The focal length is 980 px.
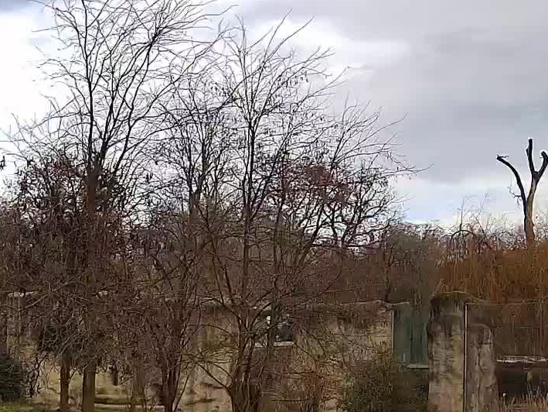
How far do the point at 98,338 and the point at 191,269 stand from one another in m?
1.72

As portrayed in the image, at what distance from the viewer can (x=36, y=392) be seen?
76.5 feet

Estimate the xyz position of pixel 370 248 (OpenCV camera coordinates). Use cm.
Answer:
(134, 62, 1411)

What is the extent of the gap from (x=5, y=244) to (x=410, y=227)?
16.1 meters

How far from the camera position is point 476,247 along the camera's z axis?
2725 centimetres

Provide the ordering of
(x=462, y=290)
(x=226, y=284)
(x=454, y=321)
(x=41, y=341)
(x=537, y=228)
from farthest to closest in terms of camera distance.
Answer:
(x=537, y=228)
(x=462, y=290)
(x=454, y=321)
(x=41, y=341)
(x=226, y=284)

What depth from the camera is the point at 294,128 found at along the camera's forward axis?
12.3m

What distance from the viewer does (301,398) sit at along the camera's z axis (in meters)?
19.7

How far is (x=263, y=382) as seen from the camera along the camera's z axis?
12.0m

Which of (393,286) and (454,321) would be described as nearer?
(454,321)

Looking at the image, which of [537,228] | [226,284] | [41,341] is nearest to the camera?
[226,284]

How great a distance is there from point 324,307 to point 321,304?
280 millimetres

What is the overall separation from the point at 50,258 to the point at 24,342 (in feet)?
21.8

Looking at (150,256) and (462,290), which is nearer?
(150,256)

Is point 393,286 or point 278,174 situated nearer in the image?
point 278,174

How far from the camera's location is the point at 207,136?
12.2 m

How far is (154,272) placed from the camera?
12943 millimetres

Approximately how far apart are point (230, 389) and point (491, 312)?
936cm

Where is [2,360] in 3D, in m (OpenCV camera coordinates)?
(-6.32, 3.59, 22.14)

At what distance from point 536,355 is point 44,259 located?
36.1ft

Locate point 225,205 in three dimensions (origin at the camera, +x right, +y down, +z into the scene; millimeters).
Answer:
(-623, -2, 12390)

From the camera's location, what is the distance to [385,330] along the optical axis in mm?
22057

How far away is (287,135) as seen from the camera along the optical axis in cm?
1227
